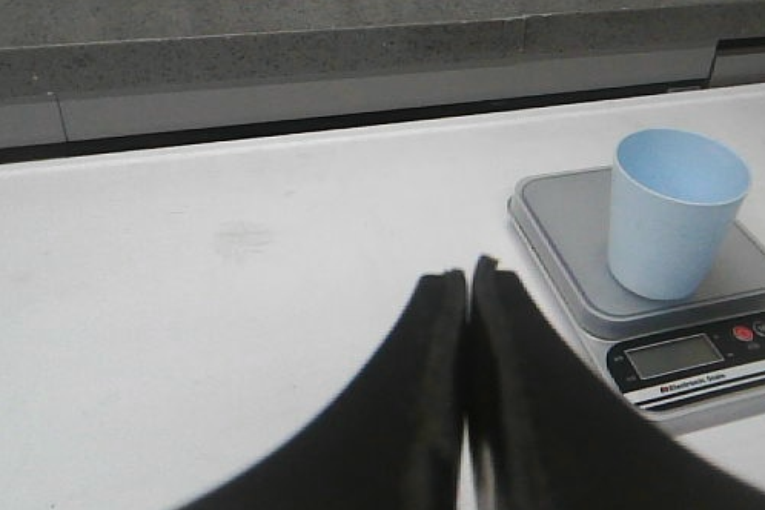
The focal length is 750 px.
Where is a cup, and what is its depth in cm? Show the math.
Position in the image: (678, 182)
Endpoints: (626, 286), (699, 134)
Size in the image = sqrt((699 - 626)^2 + (286 - 134)^2) = 169 px
Real size: about 10.2 cm
Depth = focal length * real size / size in the image = 750 * 10.2 / 169 = 45.3 cm
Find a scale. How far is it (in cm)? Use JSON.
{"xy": [733, 351], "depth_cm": 44.5}
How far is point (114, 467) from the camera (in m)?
0.379
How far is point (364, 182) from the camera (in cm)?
59.7
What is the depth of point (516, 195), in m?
0.535
